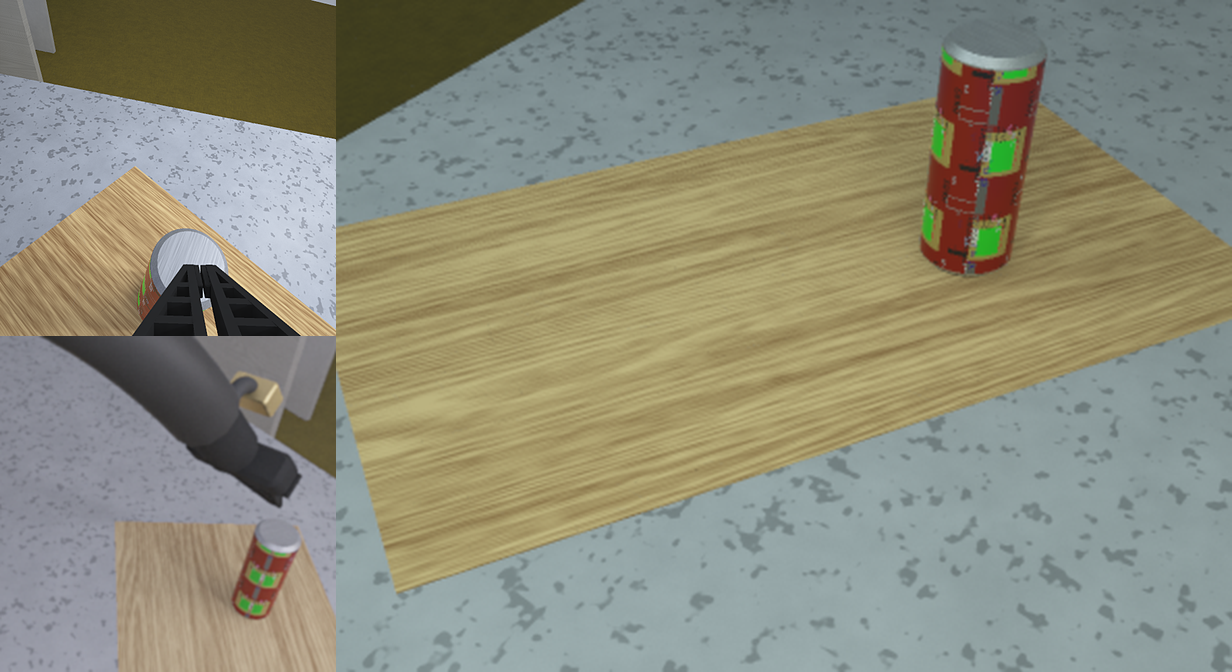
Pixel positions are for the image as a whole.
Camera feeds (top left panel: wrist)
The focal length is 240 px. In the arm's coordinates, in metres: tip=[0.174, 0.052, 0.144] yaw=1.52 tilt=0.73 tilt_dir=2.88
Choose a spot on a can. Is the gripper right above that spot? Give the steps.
Can: pixel (171, 261)
Going straight down, the gripper lands at: (179, 291)
Gap right in the picture ≈ -0.005 m
Gap up in the picture ≈ 0.017 m
Picture right, in the arm's axes = (cos(yaw), sin(yaw)) = (cos(1.52), sin(1.52)) = (0.051, 0.999)
Picture up, in the arm's axes = (-sin(yaw), cos(yaw)) = (-0.999, 0.051)
Move = gap right × picture right + gap up × picture up = -0.005 × (0.051, 0.999) + 0.017 × (-0.999, 0.051) = (-0.017, -0.004) m
Target = tip + move = (0.174, 0.052) + (-0.017, -0.004) = (0.157, 0.048) m
Length of the move = √((-0.017)² + (-0.004)²) = 0.017 m
Lined up (within 0.02 m)? 0.017 < 0.02, so yes
